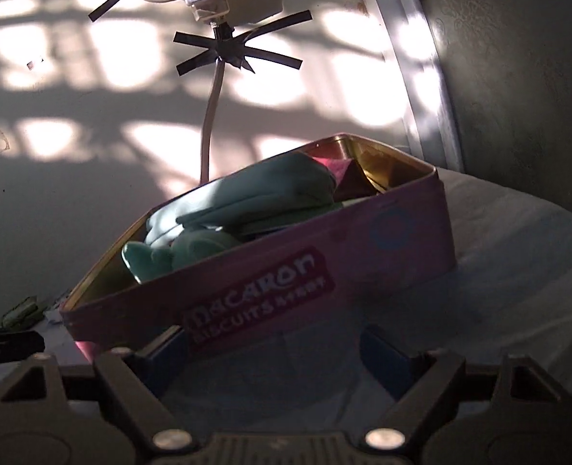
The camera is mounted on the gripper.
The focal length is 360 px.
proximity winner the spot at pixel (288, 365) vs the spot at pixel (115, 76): spot at pixel (288, 365)
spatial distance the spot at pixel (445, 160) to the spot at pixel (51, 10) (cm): 74.6
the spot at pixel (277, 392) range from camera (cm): 19.9
